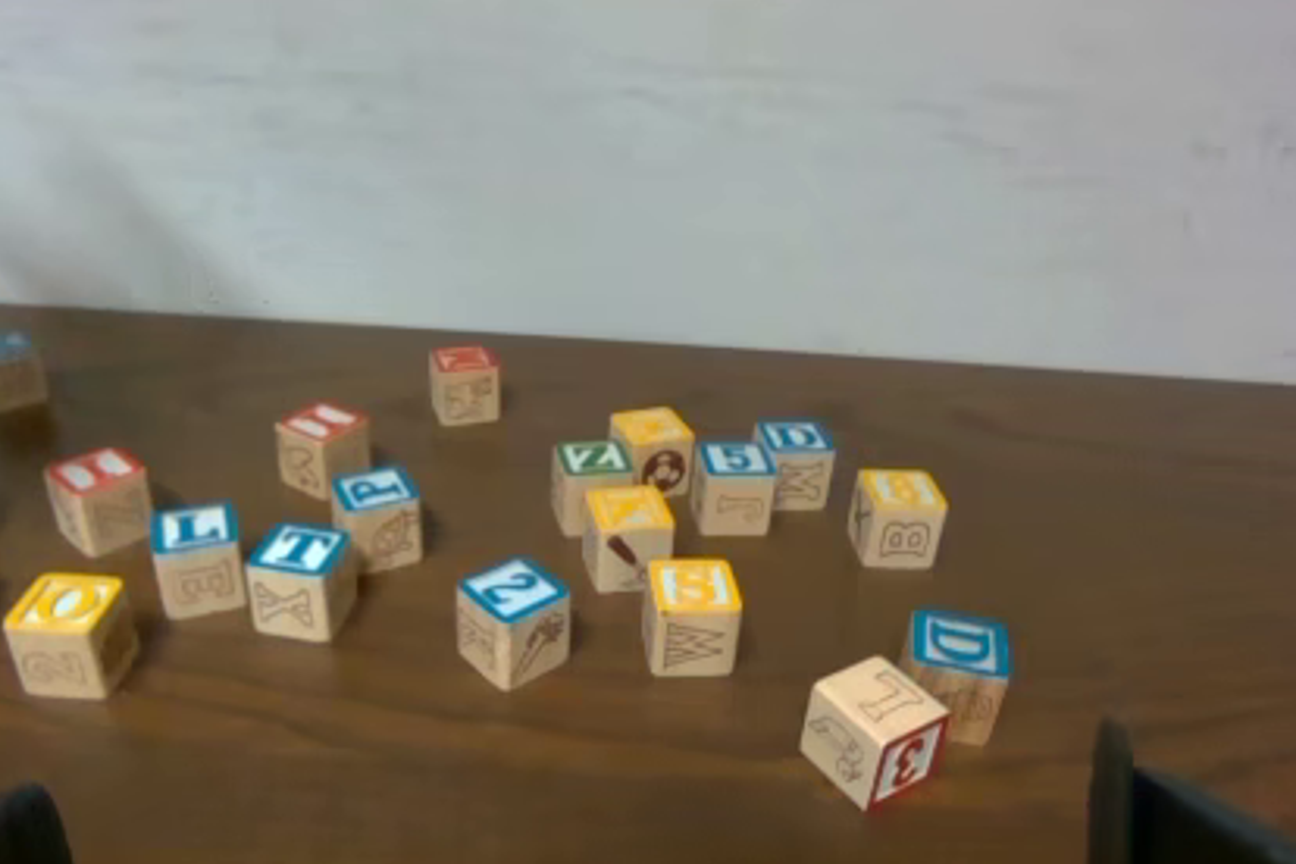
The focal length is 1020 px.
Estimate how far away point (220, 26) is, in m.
0.543
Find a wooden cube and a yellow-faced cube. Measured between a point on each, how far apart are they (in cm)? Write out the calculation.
Wooden cube: pixel (871, 743), depth ≈ 30.1 cm
Yellow-faced cube: pixel (900, 508), depth ≈ 40.5 cm
Gap in the image plane ≈ 8.1 cm
Depth gap = 40.5 - 30.1 = 10.4 cm
Total distance = √(gap in the image plane² + depth gap²) = √(8.1² + 10.4²) = 13.2 cm
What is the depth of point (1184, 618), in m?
0.400
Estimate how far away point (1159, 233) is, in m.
0.563
